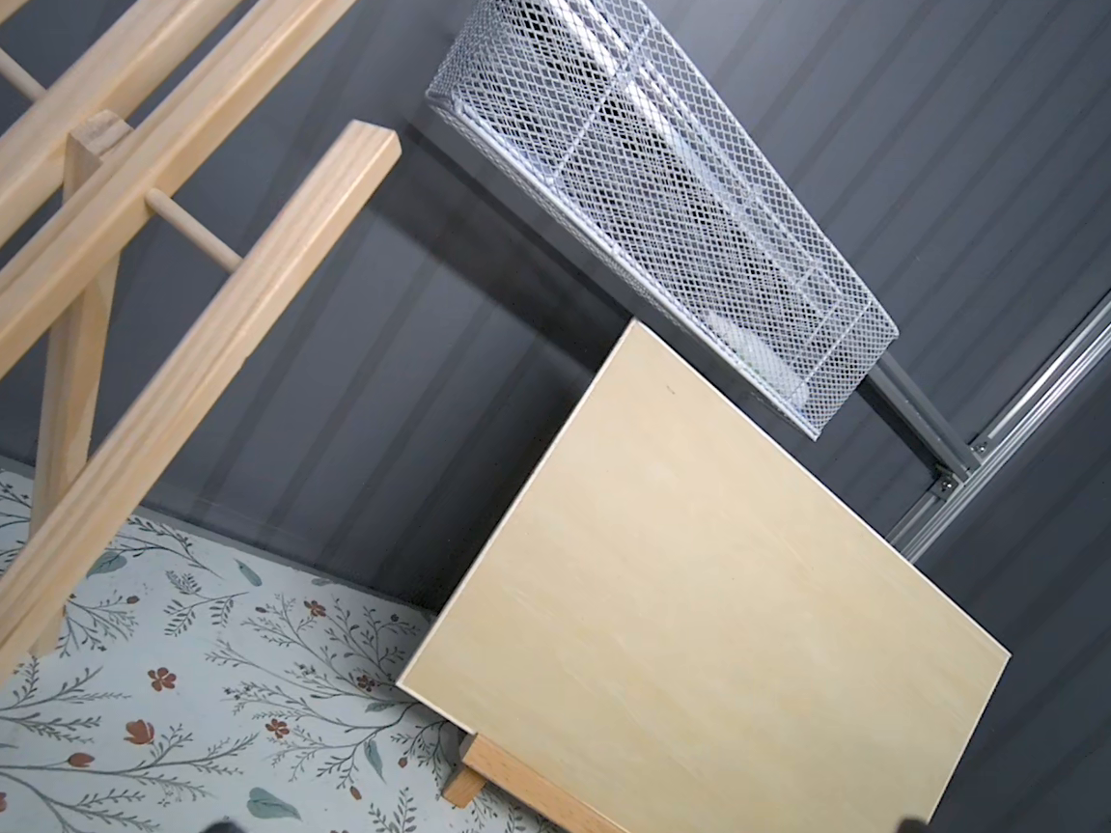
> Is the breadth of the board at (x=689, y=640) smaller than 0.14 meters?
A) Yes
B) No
B
